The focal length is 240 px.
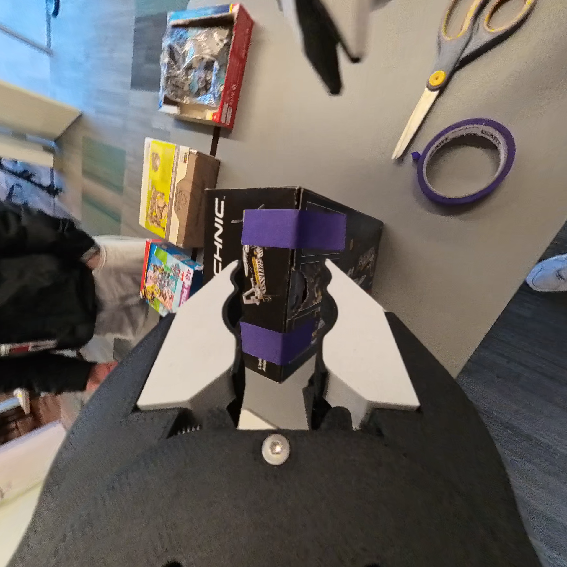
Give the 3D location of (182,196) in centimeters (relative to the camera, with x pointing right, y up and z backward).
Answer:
(-21.8, 18.8, -51.3)

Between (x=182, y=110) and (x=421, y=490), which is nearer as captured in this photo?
(x=421, y=490)

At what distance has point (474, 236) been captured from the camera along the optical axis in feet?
1.015

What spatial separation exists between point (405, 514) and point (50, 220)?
0.889m

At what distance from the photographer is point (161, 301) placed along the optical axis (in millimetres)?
654

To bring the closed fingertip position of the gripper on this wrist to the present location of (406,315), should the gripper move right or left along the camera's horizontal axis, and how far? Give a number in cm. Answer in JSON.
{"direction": "right", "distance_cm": 19.0}

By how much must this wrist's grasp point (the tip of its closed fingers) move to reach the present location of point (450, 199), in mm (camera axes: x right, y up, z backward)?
(210, 91, -145)

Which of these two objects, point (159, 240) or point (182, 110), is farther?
point (159, 240)

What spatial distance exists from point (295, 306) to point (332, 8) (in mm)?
145

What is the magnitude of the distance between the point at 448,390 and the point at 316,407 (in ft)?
1.312

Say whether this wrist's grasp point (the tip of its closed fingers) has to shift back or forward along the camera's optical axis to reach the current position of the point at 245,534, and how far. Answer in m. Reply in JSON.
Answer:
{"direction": "back", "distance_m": 0.113}

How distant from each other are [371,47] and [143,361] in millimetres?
485

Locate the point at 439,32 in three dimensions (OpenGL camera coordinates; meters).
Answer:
(0.194, 0.311, -0.295)

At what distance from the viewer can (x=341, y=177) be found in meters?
0.391

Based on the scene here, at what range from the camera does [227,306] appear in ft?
0.318

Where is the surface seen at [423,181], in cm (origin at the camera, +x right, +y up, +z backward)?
(18.2, 13.3, -30.9)

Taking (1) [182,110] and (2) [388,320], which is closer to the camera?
(2) [388,320]

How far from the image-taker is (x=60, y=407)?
440.4cm

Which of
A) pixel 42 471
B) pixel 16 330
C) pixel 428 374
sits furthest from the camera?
pixel 42 471

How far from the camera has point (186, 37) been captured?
0.472 metres

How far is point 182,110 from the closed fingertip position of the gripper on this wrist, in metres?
0.553

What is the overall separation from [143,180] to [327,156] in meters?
0.457

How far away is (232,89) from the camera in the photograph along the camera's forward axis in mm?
459

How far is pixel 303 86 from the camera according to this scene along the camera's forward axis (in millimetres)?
405

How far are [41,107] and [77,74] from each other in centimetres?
48.7

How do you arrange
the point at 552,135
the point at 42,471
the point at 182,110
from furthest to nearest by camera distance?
the point at 42,471 > the point at 182,110 > the point at 552,135

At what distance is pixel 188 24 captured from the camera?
0.472m
